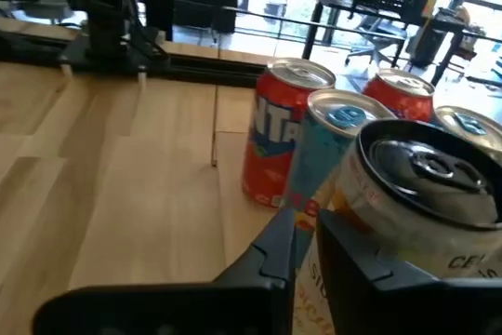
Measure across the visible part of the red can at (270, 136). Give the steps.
True span: about 12.5 cm
Edges: (246, 192), (305, 60)
Span in the image = sqrt((305 - 246)^2 + (192 - 60)^2) = 145 px
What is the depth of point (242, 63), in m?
0.598
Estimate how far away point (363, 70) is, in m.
3.390
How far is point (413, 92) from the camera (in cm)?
24.9
